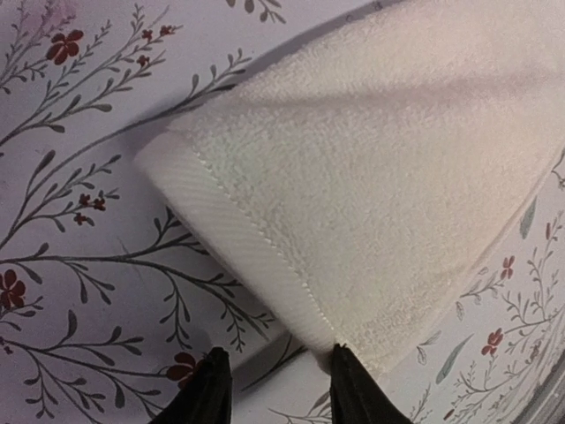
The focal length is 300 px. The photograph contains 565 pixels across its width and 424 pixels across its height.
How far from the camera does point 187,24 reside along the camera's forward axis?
0.289 ft

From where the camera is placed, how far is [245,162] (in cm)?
9.1

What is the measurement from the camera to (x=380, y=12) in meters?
0.10

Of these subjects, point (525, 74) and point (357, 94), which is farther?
point (525, 74)

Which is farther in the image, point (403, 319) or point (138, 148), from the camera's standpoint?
point (403, 319)

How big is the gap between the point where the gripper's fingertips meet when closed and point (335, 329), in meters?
0.02

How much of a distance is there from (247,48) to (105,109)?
5.2 centimetres

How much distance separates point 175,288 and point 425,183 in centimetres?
10.0

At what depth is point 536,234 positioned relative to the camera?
139 mm

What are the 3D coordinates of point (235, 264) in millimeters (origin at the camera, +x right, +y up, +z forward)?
(-14, -18, 92)

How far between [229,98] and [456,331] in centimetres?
14.7

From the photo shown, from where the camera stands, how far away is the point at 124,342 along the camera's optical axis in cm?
8.9

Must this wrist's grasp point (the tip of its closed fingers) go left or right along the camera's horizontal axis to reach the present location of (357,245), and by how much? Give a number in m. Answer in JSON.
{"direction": "right", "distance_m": 0.027}

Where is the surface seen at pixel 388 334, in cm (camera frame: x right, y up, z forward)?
(4.4, -5.2, 11.0)

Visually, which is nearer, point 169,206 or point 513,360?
point 169,206

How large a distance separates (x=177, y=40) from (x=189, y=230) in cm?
6.5

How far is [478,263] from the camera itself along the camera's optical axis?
123 mm

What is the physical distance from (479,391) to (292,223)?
0.562ft

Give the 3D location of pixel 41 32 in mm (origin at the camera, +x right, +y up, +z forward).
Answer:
(-88, 65, 74)

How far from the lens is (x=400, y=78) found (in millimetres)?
105

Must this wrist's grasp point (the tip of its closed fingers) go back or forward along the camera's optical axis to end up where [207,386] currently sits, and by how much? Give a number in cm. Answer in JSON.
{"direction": "back", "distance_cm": 2.6}

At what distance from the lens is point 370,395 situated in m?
0.06

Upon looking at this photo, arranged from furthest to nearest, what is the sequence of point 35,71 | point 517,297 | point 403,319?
point 517,297, point 403,319, point 35,71

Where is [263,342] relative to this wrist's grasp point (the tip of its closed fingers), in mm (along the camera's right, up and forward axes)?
(-6, 3, 8)

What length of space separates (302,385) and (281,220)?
0.07 metres

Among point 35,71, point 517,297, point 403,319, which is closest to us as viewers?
point 35,71

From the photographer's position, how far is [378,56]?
102 mm
